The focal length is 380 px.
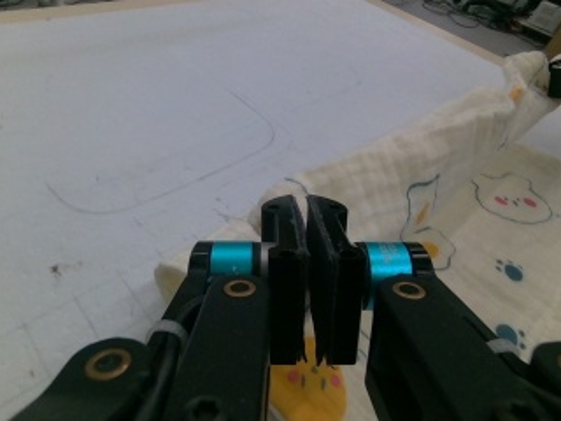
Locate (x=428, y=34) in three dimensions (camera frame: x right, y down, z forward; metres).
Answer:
(0.185, -0.221, 0.483)

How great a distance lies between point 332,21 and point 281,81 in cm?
18.0

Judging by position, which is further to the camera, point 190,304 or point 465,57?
point 465,57

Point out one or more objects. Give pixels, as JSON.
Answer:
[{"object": "cloth", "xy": [437, 158]}]

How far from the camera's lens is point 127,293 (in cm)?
16.0

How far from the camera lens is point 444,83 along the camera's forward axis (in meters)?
0.38

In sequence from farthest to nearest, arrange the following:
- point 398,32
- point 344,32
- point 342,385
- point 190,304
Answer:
1. point 398,32
2. point 344,32
3. point 342,385
4. point 190,304

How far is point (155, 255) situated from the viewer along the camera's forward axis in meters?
0.18

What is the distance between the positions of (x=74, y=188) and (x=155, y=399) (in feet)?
0.56

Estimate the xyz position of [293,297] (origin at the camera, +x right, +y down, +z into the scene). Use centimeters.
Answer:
(0.3, 1.8, 8.0)

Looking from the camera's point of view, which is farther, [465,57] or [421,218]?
[465,57]

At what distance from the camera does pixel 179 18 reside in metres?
0.37

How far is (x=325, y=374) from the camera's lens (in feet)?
0.49

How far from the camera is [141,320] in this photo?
6.03 inches

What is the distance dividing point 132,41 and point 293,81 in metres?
0.14

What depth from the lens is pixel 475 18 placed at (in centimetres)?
308.3

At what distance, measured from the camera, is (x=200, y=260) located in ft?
0.27

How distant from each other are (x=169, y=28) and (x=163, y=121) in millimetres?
149
